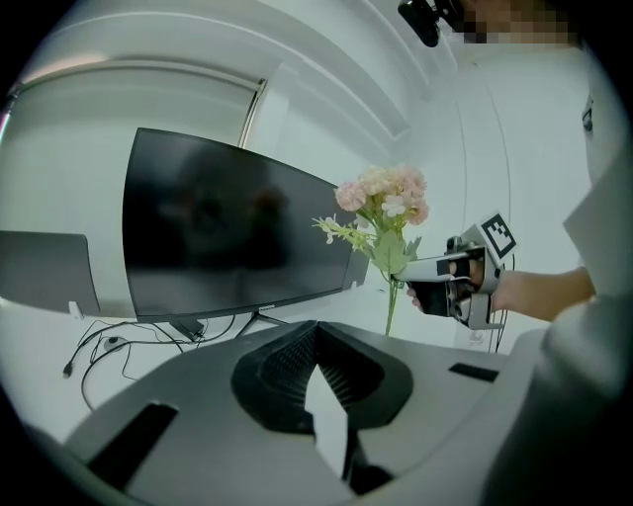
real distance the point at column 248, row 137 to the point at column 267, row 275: 49.8 centimetres
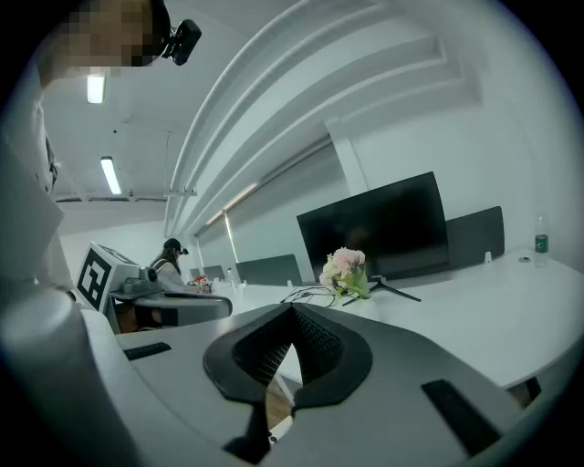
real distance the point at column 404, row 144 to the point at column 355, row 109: 35.4 centimetres
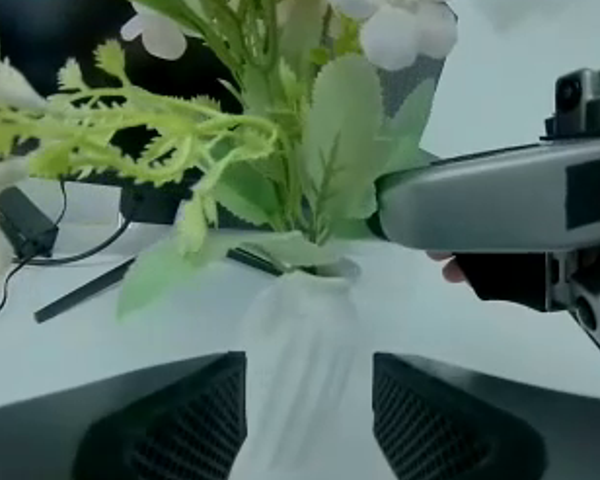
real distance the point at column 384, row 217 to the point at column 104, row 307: 25.6 centimetres
